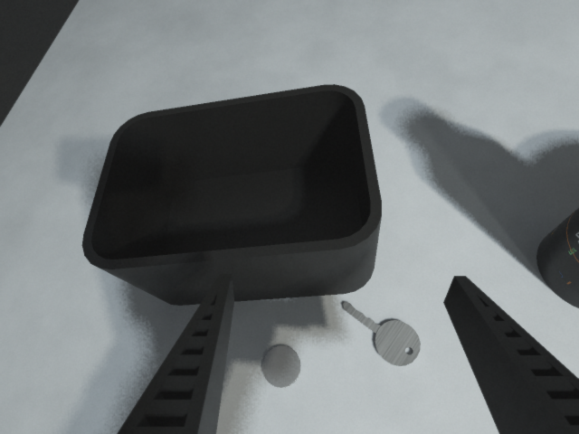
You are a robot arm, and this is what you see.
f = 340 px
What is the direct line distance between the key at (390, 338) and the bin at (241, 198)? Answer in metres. 0.138
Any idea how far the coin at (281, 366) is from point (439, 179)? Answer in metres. 0.161
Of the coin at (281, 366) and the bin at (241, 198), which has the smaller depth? coin
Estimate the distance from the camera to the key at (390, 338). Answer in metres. 0.192
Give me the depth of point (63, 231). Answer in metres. 0.272
